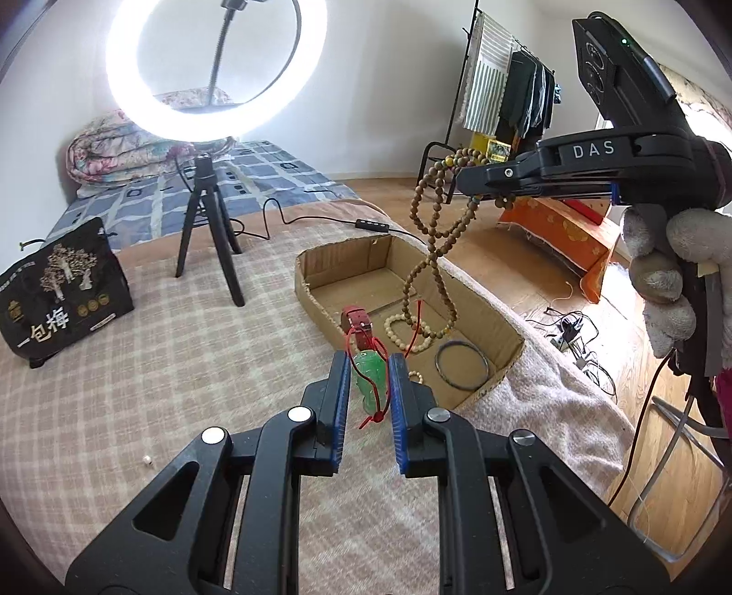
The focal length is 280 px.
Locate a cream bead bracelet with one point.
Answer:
(407,332)

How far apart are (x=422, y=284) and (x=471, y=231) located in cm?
125.3

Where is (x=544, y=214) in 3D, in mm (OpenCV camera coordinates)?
(1011, -421, 1340)

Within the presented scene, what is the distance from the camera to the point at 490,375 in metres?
0.309

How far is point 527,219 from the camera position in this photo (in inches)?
56.61

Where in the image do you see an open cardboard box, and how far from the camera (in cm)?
(316, 270), 37.9 cm

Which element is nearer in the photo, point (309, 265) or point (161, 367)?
point (161, 367)

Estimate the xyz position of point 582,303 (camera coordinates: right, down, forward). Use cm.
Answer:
(109.1, 7.5, 112.4)

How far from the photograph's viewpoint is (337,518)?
6.82 inches

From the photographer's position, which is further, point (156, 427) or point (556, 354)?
point (556, 354)

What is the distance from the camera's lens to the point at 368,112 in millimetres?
1639

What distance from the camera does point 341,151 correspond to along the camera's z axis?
5.663 ft

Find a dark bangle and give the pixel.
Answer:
(461,365)

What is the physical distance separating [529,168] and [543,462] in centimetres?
13.6

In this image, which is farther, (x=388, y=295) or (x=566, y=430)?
(x=388, y=295)

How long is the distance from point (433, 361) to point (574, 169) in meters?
0.264

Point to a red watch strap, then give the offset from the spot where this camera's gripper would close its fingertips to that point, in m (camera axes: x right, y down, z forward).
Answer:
(357, 320), offset (-0.009, -0.003, 0.148)

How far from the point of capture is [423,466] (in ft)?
0.208

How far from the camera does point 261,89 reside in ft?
0.843

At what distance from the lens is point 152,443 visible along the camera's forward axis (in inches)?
7.08

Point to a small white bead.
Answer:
(148, 461)

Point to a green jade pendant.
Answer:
[372,373]

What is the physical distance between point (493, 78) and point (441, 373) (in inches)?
85.26
